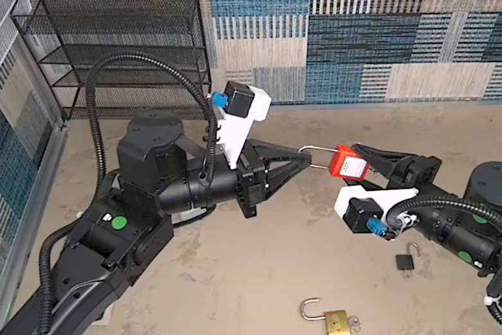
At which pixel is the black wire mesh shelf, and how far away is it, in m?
(73, 21), 1.062 m
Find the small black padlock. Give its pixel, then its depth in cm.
(401, 261), 96.7 cm
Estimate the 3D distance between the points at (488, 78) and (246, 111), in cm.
91.9
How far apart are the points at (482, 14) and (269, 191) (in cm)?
78.3
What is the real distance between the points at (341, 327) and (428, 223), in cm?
39.5
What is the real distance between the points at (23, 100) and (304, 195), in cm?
68.0
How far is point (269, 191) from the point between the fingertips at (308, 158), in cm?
6.7
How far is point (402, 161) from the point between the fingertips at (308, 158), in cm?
11.6
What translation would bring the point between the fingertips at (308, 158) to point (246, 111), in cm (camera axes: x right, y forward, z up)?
-7.4, -7.3, 5.3
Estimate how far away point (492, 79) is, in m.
1.241
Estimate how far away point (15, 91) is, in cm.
108.3
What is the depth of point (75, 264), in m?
0.472
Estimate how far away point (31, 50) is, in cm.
111.6
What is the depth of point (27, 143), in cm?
112.8
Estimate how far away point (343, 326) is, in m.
0.866
